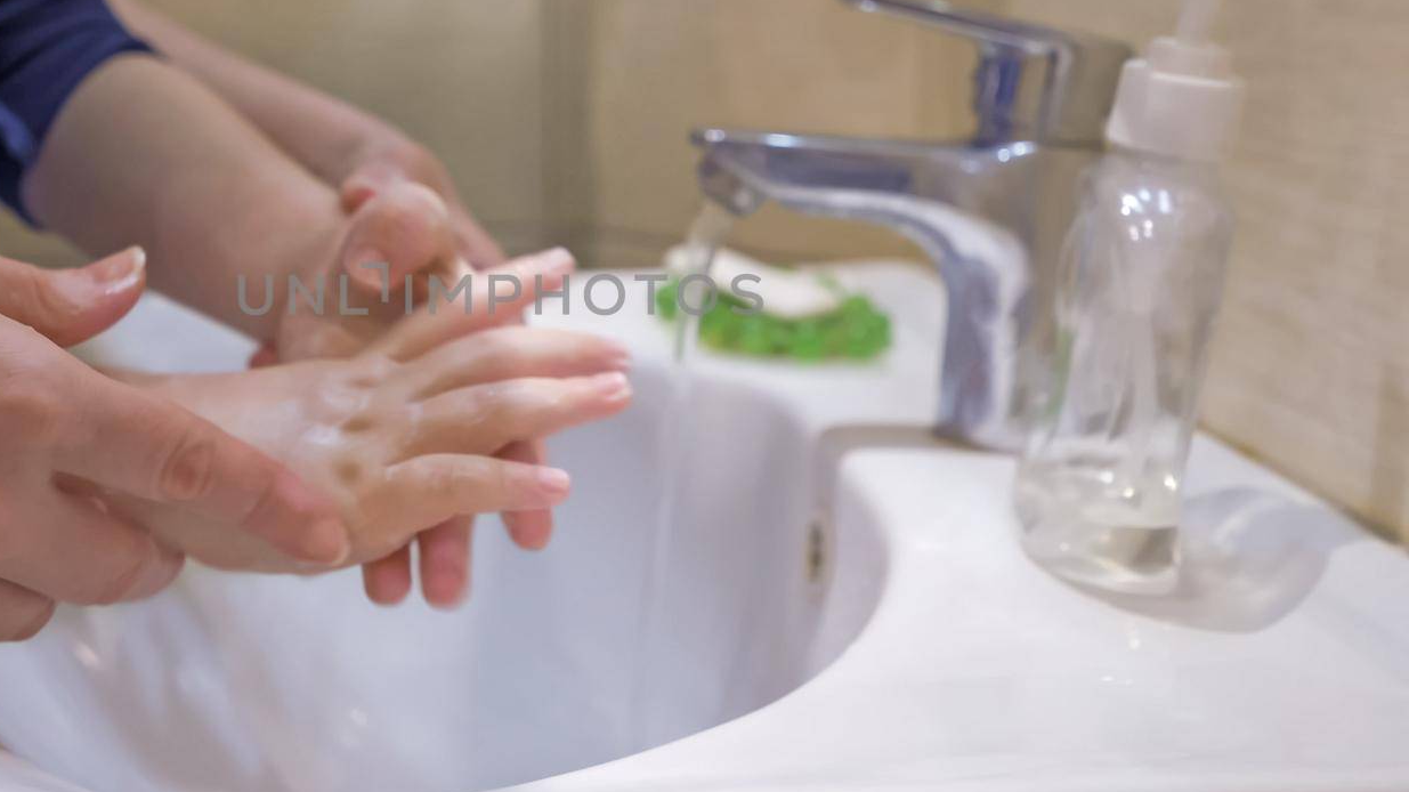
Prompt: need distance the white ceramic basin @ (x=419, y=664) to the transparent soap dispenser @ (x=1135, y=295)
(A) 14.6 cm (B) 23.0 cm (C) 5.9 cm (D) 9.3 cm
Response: (B) 23.0 cm

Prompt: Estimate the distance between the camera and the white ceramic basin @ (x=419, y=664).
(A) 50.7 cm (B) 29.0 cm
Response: (A) 50.7 cm

